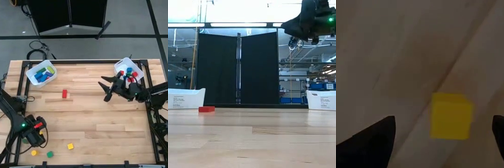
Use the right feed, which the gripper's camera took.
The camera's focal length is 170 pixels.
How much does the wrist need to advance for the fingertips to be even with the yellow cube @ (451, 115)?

0.011 m

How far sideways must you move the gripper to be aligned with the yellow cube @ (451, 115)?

0.006 m right

